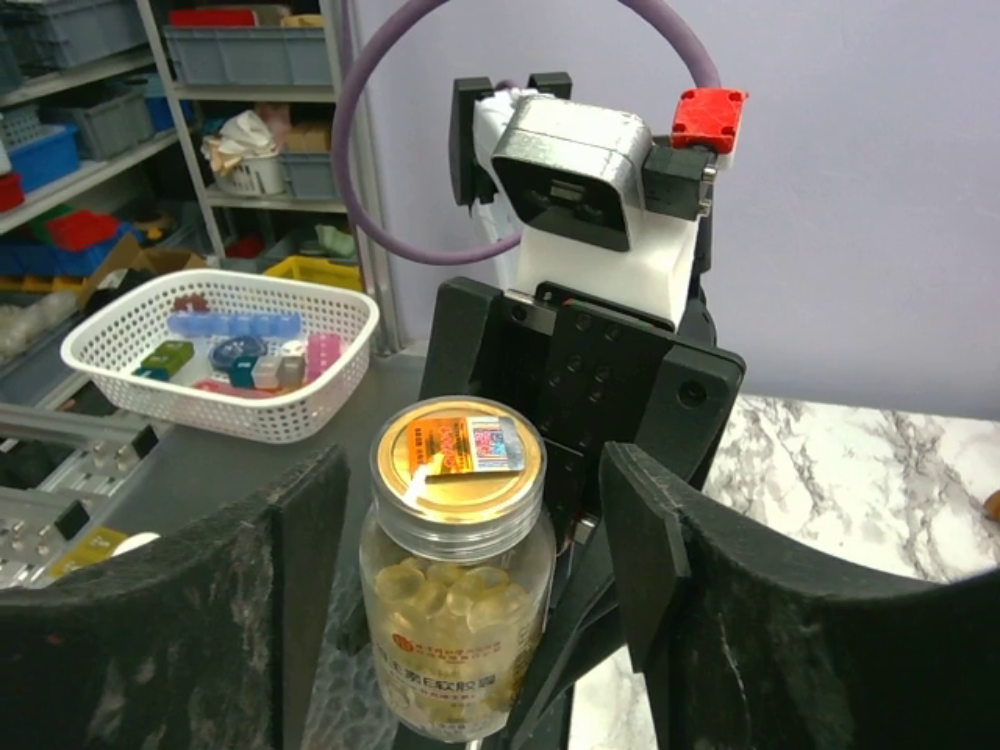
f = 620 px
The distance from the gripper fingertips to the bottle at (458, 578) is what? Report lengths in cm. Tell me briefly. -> The Euclidean distance from the gripper fingertips to the bottle at (458, 578) is 3.0 cm.
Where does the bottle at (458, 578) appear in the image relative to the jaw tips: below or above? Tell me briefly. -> In the image, the bottle at (458, 578) is below the jaw tips.
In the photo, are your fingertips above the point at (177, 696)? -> Yes.
